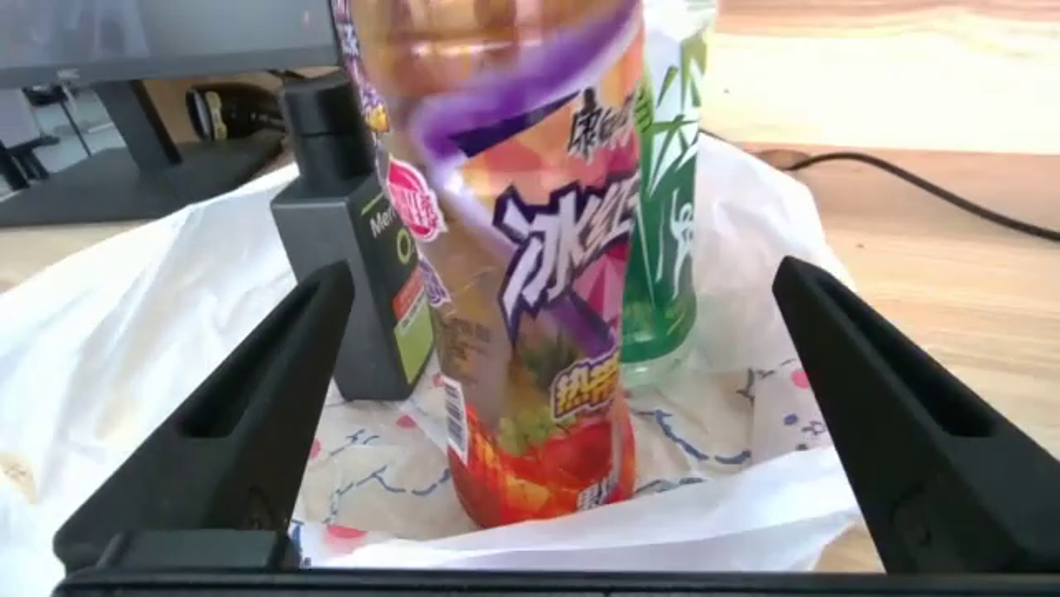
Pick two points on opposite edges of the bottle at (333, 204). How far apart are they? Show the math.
Real span: about 12.9 cm
Edges: (287, 84), (407, 397)
Span in pixels = sqrt((407 - 287)^2 + (397 - 84)^2) = 335 px
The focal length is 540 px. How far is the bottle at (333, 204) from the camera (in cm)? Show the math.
Distance from the camera = focal length * real span / span in pixels = 540 * 12.9 / 335 = 20.8 cm
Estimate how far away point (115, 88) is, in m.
0.486
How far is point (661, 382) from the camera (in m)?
0.214
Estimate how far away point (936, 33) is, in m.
0.369
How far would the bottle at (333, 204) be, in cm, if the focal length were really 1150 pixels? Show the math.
Distance from the camera = focal length * real span / span in pixels = 1150 * 12.9 / 335 = 44.3 cm
